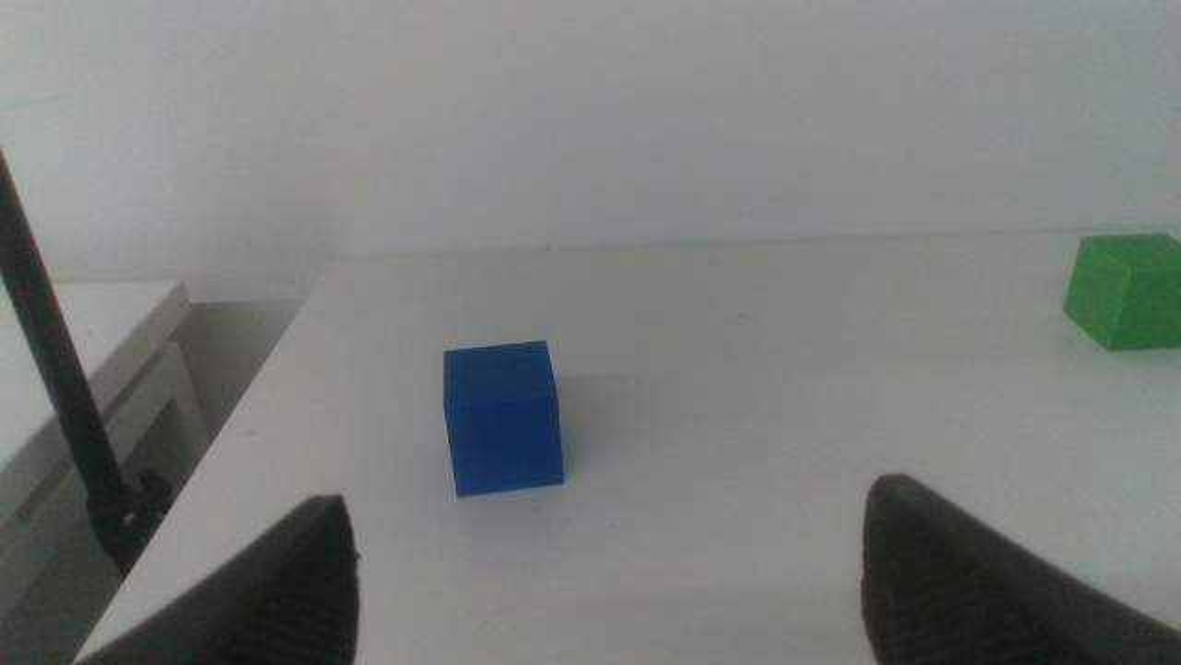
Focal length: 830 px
- the blue cube near 502,416 maximum length: 0.067 m.
- gripper opening for the blue cube near 502,416: 0.047 m.
